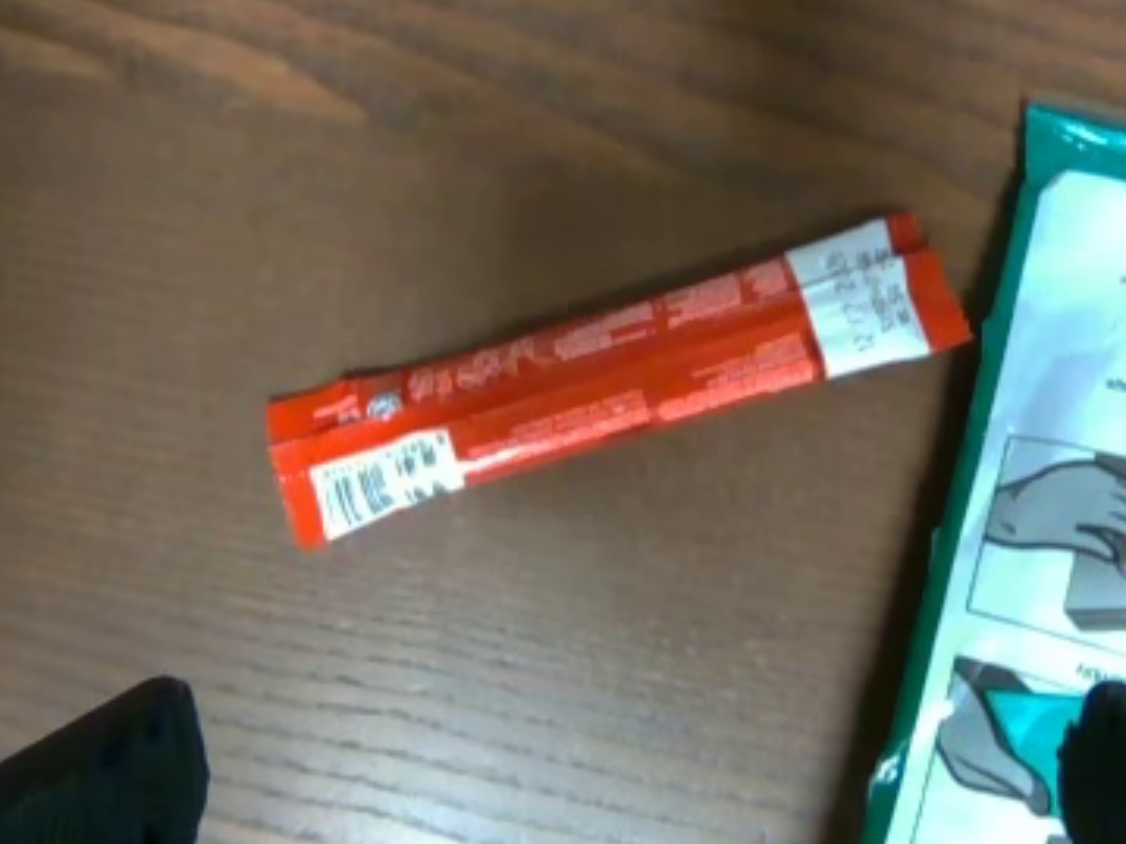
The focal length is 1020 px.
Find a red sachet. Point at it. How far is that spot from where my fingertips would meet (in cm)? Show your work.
Where the fingertips would meet: at (614, 739), depth ≈ 9.5 cm
Red sachet: at (619, 378), depth ≈ 22.9 cm
Forward = object depth − fingertip depth = 22.9 − 9.5 = 13.4 cm
Right of the fingertips ≈ 0.0 cm
Down from the fingertips ≈ -3.4 cm
Straight-line distance = √(forward² + right² + down²) = √(13.4² + 0.0² + (-3.4)²) = 13.8 cm
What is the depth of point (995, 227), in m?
0.242
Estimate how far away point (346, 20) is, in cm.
24.4
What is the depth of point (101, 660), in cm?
22.8
